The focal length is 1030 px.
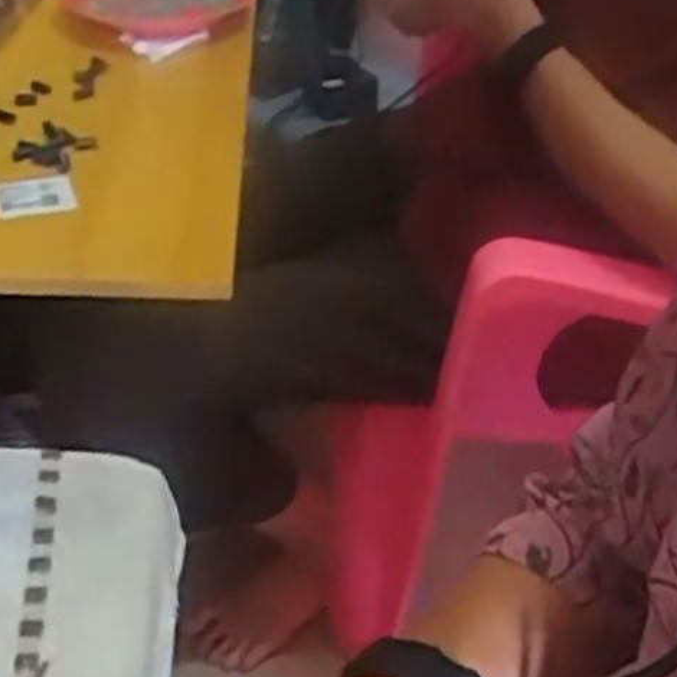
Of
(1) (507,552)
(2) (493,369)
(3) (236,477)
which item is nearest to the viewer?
(1) (507,552)

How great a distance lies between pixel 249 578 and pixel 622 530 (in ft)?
2.120

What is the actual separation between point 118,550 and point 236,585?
0.510 meters

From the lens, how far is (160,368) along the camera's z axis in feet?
2.884

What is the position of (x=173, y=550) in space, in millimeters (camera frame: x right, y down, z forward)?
(-86, 111, 535)

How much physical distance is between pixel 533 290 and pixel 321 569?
16.73 inches

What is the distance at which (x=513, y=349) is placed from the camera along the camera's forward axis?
30.92 inches

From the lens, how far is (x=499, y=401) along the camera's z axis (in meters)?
0.833

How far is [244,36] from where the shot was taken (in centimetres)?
102.8

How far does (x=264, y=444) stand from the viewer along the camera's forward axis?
90.8 centimetres

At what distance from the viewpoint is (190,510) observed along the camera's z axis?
90.6 centimetres

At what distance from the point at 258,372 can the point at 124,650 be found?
1.380 ft

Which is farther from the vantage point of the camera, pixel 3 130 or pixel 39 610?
pixel 3 130

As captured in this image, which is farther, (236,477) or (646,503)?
(236,477)

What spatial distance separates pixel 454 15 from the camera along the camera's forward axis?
76.3 centimetres

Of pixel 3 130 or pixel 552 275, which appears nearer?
pixel 552 275

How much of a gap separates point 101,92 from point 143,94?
0.053 m

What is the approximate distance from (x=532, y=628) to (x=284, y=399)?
1.589ft

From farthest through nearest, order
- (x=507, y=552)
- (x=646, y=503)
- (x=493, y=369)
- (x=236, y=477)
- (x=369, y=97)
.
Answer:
(x=369, y=97), (x=236, y=477), (x=493, y=369), (x=507, y=552), (x=646, y=503)

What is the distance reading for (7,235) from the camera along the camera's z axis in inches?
33.33

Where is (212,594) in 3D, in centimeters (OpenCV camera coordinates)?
(-12.5, 25.3, 101.4)

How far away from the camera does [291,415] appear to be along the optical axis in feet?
2.951

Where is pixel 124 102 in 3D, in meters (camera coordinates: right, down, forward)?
(-0.193, -0.212, 0.917)
